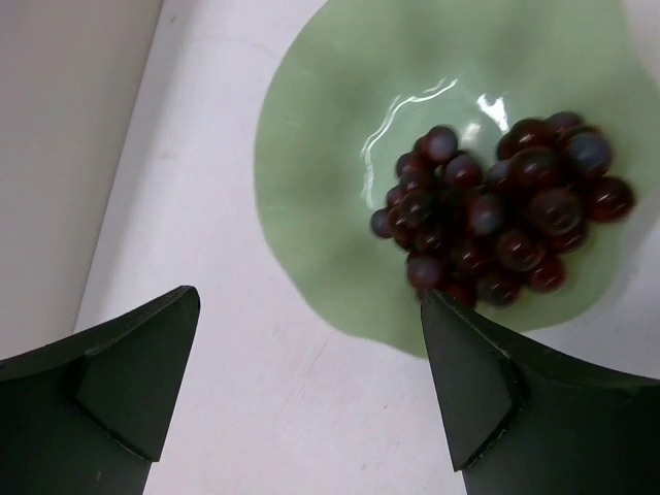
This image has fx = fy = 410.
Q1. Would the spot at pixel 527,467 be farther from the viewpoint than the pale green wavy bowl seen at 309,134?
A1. No

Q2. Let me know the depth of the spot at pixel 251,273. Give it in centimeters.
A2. 36.5 centimeters

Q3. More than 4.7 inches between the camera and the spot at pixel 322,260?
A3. Yes

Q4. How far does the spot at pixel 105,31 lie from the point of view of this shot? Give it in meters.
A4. 0.380 meters

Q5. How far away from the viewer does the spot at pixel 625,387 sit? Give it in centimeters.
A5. 5.1 centimeters

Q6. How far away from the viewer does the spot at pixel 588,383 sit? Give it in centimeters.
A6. 6.2 centimeters

